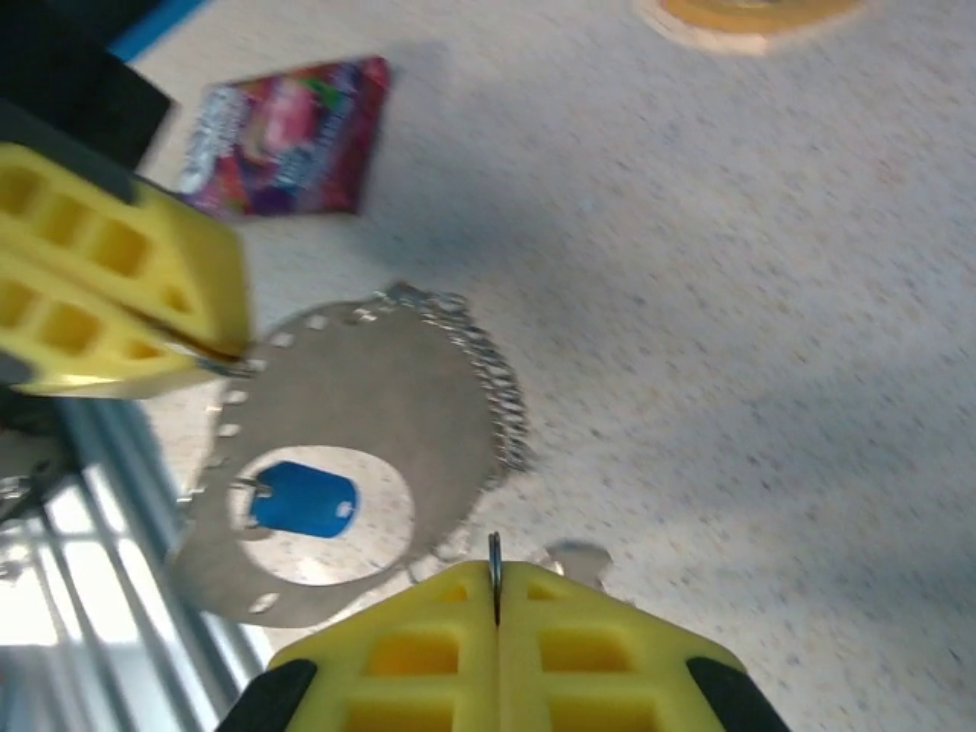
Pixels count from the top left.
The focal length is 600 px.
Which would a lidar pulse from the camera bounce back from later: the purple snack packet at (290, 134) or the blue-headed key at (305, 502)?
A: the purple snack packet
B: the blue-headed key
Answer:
A
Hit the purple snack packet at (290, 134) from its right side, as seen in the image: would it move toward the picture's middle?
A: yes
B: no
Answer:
B
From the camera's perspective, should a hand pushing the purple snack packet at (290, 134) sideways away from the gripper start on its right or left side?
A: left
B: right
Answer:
B
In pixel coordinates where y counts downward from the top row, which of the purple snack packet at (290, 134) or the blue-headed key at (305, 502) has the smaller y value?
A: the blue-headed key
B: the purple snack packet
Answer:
B
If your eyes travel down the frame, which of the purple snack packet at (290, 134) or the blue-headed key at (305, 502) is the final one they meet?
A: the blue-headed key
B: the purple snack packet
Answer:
A
